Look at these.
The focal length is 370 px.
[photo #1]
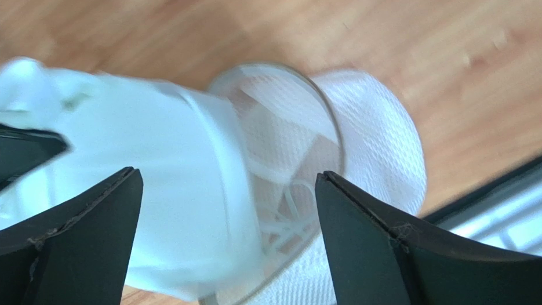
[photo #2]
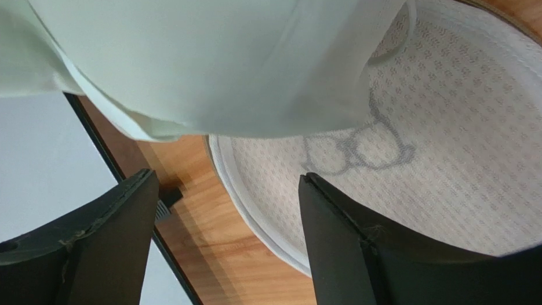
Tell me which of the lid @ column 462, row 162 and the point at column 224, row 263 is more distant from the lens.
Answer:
the point at column 224, row 263
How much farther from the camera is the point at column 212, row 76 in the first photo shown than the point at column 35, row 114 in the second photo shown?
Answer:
6.6 cm
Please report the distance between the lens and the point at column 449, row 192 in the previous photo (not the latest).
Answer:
31.6 cm
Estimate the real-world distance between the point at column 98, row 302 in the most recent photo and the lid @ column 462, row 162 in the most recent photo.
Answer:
14.2 cm
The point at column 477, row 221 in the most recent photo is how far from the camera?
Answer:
16.9 cm
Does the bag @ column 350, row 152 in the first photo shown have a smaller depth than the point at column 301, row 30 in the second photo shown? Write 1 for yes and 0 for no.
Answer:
0
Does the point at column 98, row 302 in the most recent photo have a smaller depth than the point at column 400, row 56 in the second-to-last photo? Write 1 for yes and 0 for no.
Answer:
1
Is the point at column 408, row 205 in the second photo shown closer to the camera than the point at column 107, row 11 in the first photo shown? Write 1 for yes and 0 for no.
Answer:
1
